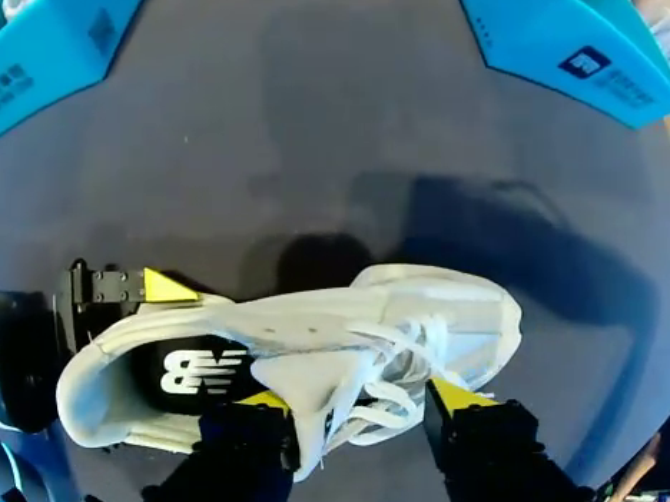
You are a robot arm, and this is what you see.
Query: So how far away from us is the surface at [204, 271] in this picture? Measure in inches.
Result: Roughly 8.2 inches.
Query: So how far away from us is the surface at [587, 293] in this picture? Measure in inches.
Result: Roughly 9.9 inches.
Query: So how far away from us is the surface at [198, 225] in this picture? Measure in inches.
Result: Roughly 8.3 inches.
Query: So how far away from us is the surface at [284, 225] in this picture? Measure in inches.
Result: Roughly 8.6 inches.
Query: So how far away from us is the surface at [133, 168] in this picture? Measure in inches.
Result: Roughly 8.1 inches.
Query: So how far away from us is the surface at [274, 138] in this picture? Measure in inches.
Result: Roughly 8.7 inches.
